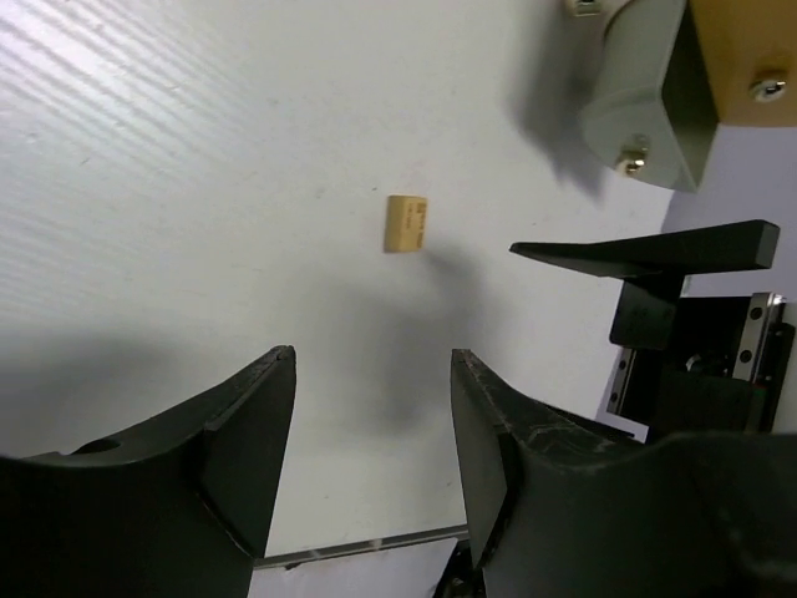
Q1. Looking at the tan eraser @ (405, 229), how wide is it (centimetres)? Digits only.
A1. 2.3

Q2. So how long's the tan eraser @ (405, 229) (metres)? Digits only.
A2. 0.032

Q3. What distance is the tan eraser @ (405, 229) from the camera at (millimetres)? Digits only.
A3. 286

